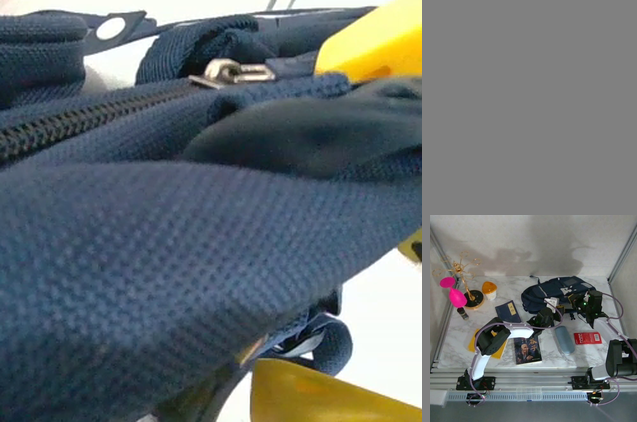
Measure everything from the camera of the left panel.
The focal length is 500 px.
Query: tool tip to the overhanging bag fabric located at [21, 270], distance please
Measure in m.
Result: Approx. 0.059 m
